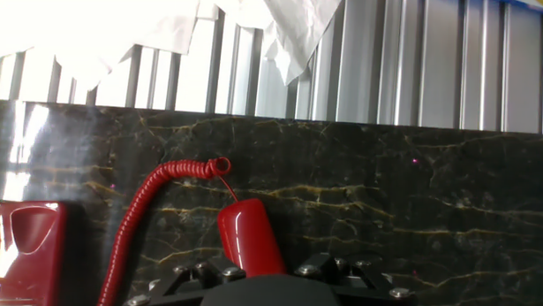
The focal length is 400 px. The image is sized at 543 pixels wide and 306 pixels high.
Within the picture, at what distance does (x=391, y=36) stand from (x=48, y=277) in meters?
0.38

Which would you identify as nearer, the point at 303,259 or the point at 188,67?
the point at 303,259

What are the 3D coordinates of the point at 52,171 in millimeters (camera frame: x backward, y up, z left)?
(-392, -18, 212)

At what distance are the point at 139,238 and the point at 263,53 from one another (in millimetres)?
214

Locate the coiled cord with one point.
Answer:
(154, 179)

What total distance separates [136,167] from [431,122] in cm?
28.6

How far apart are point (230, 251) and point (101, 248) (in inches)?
5.14

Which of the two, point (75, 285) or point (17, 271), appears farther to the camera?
point (75, 285)

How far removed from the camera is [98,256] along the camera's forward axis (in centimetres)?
38.2

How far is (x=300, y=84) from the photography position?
0.39m

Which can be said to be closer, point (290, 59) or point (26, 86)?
point (290, 59)

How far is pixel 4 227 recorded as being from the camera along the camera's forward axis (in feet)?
1.18

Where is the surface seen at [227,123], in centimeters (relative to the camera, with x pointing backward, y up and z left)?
(-38.9, 2.9, 4.3)

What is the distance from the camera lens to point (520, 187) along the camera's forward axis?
367 mm

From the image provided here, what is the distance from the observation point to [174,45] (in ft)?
1.31

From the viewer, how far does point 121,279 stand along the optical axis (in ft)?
1.22

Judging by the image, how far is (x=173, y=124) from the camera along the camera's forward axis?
39.1 cm

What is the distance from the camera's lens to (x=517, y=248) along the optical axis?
36.1cm

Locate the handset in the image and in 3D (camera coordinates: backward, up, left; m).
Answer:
(248, 240), at (-0.340, -0.075, 0.020)
